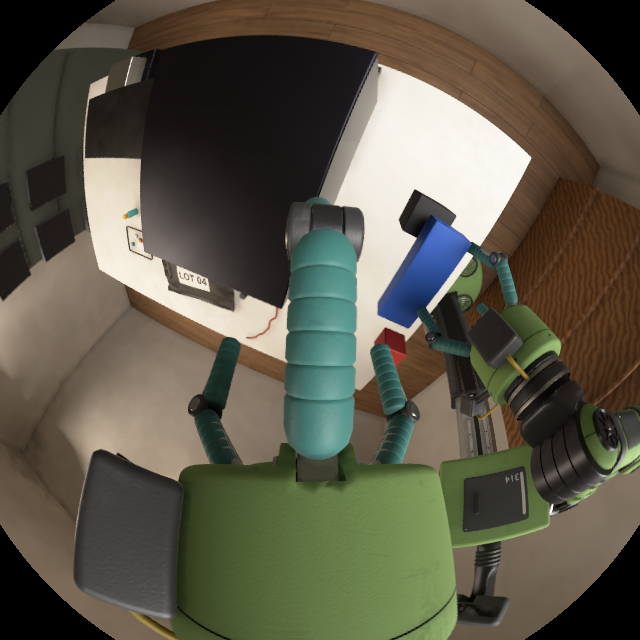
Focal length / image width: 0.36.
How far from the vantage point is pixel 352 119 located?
10.8cm

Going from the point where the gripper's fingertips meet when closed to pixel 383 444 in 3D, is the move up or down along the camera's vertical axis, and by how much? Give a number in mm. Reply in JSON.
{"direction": "down", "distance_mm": 63}

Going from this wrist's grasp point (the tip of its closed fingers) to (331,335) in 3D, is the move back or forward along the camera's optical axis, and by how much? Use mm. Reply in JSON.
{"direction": "back", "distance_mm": 92}

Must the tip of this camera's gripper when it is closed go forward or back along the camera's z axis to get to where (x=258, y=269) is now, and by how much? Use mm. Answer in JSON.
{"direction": "forward", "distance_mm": 54}

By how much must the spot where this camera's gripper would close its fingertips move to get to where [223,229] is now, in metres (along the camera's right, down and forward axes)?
(-0.073, -0.070, 0.035)

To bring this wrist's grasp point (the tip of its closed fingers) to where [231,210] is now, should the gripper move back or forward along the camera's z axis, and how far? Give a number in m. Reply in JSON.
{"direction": "forward", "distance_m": 0.023}

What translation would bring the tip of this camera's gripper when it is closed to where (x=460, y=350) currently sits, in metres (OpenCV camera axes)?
(0.145, 0.035, 0.064)

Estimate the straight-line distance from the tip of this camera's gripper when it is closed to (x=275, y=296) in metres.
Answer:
0.078

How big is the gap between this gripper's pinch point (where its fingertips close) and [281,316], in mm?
710

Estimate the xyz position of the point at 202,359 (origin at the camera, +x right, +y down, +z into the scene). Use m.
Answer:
(-1.339, 0.450, 2.349)

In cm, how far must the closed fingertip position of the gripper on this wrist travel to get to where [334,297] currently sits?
9.1

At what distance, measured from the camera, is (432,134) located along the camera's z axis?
359 mm

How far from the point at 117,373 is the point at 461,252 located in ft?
9.631

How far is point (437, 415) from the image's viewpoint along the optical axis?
169.5cm

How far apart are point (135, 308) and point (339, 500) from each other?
3439 millimetres

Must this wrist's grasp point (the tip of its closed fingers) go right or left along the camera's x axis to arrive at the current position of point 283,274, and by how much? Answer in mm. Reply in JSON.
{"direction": "left", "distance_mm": 23}

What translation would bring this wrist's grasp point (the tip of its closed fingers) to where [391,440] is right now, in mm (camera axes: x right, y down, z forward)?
(40, 61, -37)

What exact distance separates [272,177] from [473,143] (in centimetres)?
54.8

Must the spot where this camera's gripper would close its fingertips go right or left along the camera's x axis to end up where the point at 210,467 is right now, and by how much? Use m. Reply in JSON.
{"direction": "left", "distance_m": 0.016}

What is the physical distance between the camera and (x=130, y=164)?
50.7 centimetres
